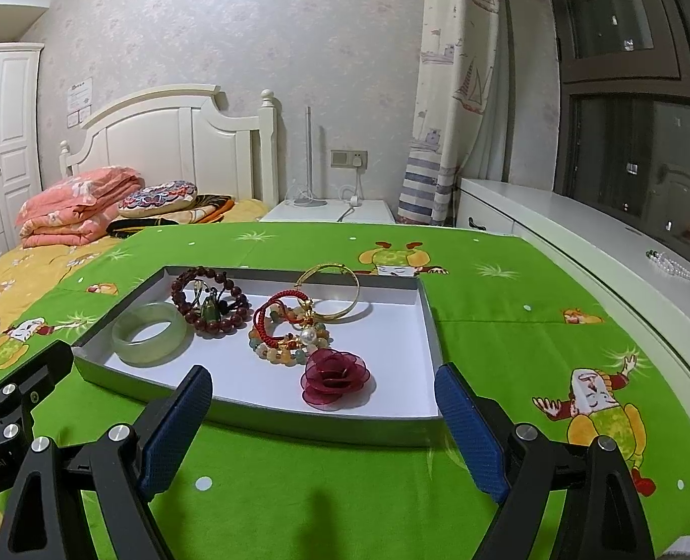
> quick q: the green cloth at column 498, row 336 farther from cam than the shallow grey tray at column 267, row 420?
yes
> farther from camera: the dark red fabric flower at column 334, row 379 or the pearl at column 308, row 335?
the pearl
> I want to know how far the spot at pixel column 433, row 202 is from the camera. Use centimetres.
about 112 centimetres
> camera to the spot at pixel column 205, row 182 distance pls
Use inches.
about 57 inches
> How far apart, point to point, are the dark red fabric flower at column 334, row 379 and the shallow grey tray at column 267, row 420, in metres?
about 0.05 metres
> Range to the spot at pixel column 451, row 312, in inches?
about 12 inches
